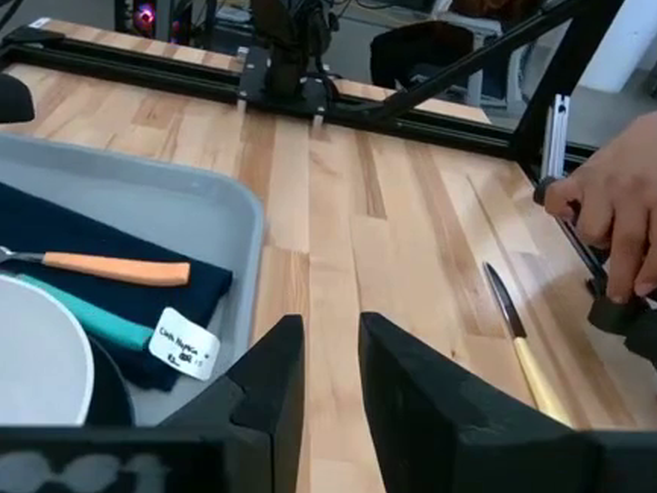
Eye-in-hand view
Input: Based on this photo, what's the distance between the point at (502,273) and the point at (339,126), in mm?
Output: Estimated: 322 millimetres.
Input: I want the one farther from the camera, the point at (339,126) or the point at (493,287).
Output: It's the point at (339,126).
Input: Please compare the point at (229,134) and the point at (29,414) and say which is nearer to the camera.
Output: I'd say the point at (29,414).
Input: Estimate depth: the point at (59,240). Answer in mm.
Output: That's 383 millimetres.
